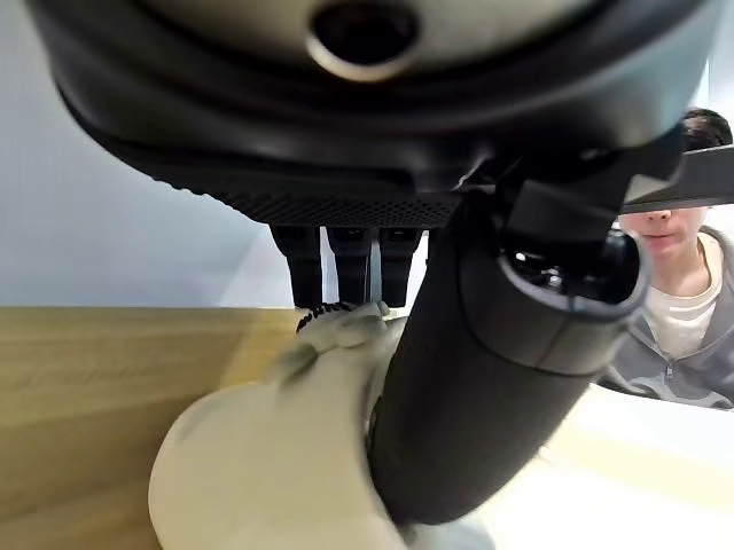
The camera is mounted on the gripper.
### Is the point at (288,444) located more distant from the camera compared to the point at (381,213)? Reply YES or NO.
YES

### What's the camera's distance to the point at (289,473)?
10.2cm

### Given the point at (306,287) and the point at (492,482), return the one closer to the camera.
The point at (492,482)

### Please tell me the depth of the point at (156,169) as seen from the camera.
6.1cm

